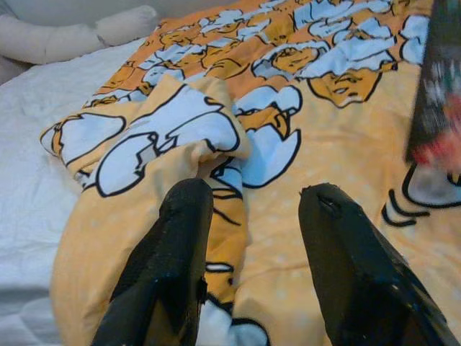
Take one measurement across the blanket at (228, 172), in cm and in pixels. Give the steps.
Physical size: about 48.2 cm
Opposite edges: (70, 172), (446, 172)
Apparent size = 446 - 70 = 376 px
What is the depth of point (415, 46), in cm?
51.1
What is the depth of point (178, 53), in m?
0.865
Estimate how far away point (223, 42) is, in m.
0.840
